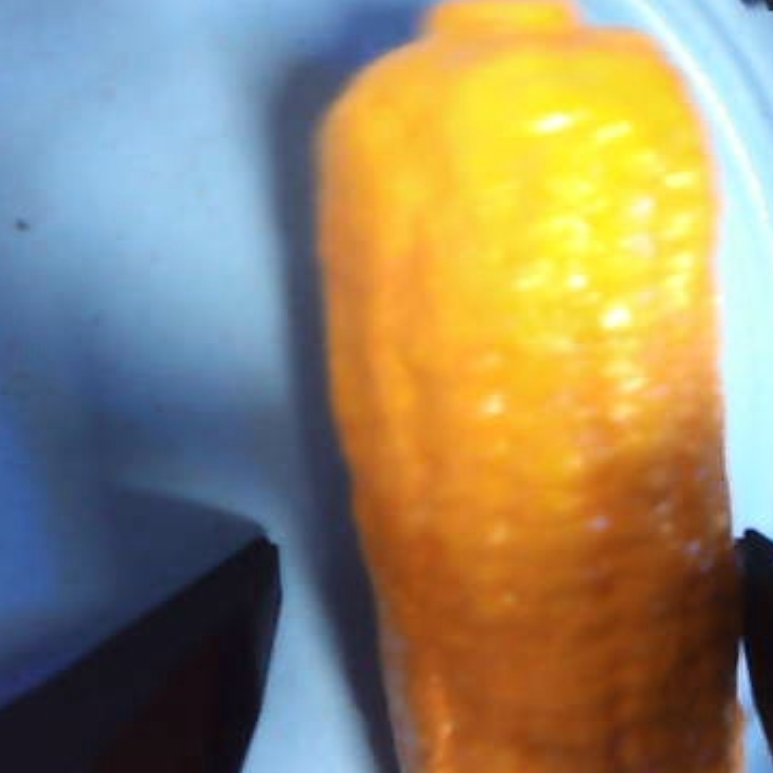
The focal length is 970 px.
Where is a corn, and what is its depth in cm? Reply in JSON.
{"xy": [537, 454], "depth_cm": 10.4}
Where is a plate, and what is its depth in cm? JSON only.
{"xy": [65, 136], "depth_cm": 13.3}
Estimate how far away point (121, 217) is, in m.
0.137
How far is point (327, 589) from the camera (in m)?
0.145
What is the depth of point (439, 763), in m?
0.112
